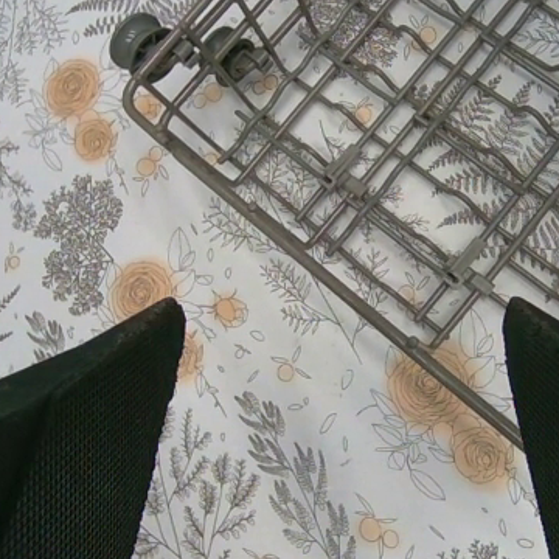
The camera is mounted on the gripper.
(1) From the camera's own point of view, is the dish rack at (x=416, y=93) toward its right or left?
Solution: right
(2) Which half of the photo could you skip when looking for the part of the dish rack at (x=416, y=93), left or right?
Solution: left
